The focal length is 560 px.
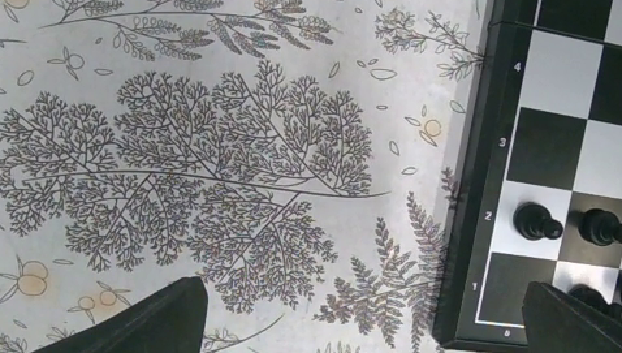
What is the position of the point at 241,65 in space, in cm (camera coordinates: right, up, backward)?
(-2.7, 4.5, -23.8)

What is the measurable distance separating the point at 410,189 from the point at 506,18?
3.21 inches

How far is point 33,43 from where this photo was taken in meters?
0.233

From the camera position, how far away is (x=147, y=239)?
0.242 metres

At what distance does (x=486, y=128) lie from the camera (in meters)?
0.231

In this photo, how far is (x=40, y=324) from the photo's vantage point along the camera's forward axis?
24.3cm

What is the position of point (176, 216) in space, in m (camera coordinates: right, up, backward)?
(-0.055, -0.017, -0.242)

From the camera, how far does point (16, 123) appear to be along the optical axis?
235 millimetres

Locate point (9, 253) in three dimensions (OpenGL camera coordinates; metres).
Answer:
(-0.121, -0.032, -0.240)

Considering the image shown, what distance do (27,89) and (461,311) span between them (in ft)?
0.650

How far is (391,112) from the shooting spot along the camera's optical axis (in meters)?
0.242

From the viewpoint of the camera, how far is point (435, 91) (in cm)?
24.3

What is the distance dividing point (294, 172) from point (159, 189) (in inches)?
2.21

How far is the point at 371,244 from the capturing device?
24.8cm

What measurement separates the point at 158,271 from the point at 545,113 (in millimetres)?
178

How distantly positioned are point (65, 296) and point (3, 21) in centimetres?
11.0

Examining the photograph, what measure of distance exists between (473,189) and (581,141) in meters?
0.052

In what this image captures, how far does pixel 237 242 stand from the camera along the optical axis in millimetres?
244
